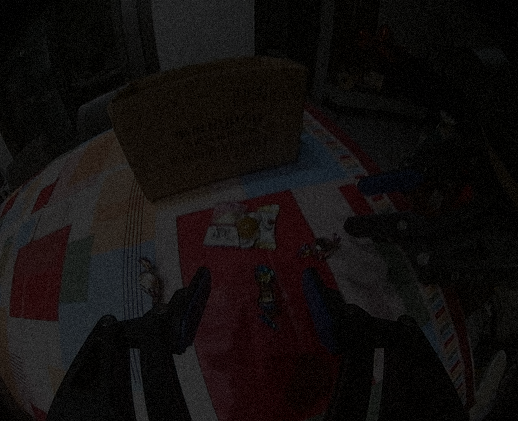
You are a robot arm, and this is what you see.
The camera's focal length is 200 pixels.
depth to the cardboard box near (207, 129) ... 207 millimeters
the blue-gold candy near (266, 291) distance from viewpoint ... 176 millimeters
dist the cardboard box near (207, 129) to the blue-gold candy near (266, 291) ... 185 millimeters
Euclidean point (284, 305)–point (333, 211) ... 137 millimeters
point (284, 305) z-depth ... 184 millimeters
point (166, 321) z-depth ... 70 millimeters
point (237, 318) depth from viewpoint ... 177 millimeters
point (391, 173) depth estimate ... 127 millimeters
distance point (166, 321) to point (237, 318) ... 121 millimeters
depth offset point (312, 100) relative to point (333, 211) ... 1996 millimeters
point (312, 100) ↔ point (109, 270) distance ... 2793 millimeters
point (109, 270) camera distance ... 198 millimeters
